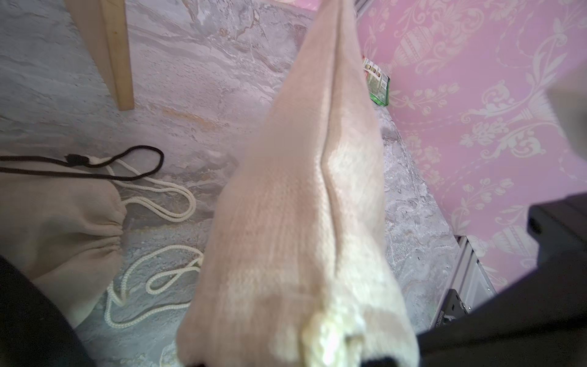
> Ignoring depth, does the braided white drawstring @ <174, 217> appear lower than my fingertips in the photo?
No.
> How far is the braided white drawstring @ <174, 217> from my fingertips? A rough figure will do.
About 7 in.
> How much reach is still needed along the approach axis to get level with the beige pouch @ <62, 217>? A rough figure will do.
About 2 in.
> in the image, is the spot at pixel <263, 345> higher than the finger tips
No.
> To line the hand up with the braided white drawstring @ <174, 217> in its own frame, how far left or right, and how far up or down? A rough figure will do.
5 in left and 2 in down.
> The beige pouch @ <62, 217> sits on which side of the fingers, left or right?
Left.
